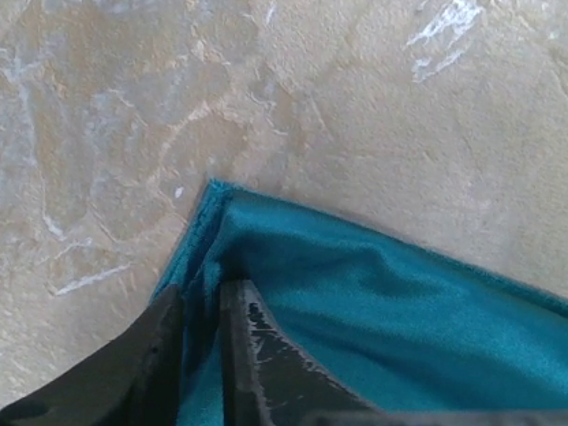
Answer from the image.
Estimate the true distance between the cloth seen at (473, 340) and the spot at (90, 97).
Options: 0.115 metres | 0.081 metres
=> 0.115 metres
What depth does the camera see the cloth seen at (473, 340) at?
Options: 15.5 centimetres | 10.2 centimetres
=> 15.5 centimetres
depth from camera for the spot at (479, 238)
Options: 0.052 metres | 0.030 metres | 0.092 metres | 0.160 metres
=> 0.160 metres
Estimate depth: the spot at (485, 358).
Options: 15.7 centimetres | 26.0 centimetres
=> 15.7 centimetres
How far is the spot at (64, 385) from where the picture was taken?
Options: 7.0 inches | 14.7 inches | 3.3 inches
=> 3.3 inches
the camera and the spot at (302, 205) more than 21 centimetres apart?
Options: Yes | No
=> No
